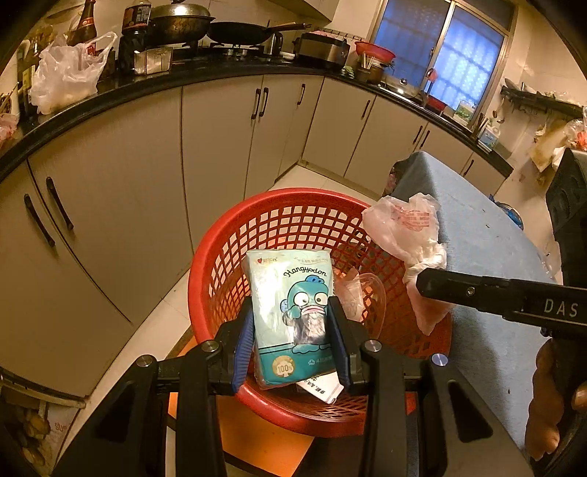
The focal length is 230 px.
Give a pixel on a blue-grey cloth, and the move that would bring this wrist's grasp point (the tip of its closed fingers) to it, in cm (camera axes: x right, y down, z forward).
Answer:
(477, 235), offset (30.3, -5.0, 14.5)

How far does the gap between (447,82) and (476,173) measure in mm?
964

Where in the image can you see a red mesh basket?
[234,235]

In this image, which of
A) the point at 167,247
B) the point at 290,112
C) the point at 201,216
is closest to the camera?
the point at 167,247

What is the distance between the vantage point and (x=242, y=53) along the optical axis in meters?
0.633

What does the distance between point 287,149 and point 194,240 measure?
2.658 feet

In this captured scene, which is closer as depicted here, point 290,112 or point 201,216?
point 201,216

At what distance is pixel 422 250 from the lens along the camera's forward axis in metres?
0.139

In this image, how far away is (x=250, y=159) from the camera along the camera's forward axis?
37.42 inches

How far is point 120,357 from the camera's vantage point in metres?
0.584

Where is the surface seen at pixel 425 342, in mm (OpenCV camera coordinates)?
(112, 82, 151)

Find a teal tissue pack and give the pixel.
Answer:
(293, 293)

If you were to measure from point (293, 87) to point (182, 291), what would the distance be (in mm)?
1073

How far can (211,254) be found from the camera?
15.0 centimetres

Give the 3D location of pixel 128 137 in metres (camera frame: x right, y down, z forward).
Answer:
(-0.347, -0.227, 0.345)

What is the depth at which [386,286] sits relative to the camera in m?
0.224

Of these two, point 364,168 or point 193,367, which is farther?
point 364,168

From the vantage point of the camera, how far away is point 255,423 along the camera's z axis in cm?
20.7

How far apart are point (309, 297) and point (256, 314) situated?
1.14 inches

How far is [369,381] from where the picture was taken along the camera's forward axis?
63 mm
